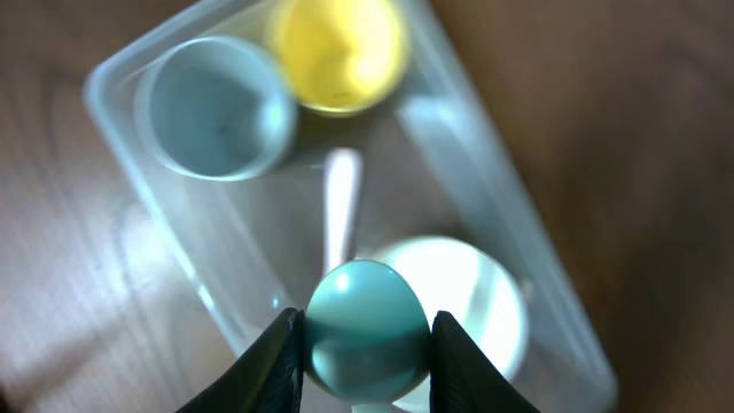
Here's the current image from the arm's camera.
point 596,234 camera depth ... 32.5 centimetres.
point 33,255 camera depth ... 29.7 centimetres.
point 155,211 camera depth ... 30.1 centimetres.
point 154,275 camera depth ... 30.3 centimetres.
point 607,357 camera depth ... 33.0 centimetres.
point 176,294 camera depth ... 30.5 centimetres.
